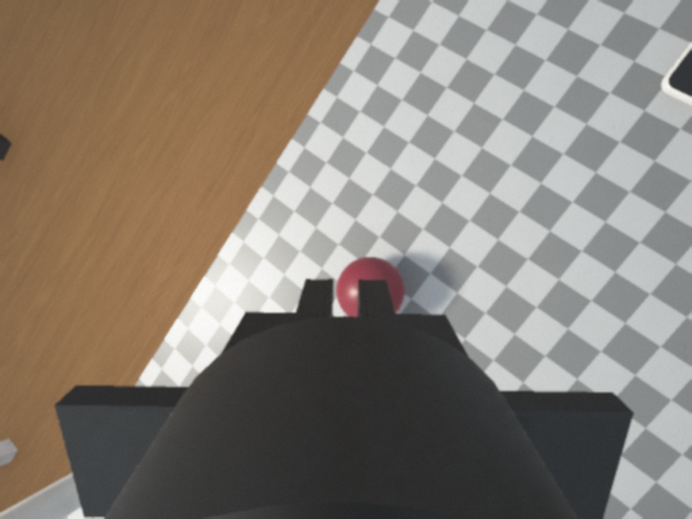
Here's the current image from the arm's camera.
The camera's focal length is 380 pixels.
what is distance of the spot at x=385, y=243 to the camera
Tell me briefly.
40.6 cm or so.

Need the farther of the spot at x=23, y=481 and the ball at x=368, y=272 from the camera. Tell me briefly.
The spot at x=23, y=481 is deeper.

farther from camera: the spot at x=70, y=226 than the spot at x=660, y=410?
yes

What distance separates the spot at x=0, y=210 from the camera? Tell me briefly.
The depth is 183.6 cm.

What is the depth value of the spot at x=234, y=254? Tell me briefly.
Estimated at 45.8 cm.

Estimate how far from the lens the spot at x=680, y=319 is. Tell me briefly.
About 33.2 cm.

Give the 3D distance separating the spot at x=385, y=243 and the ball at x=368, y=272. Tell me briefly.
Approximately 6.8 cm.

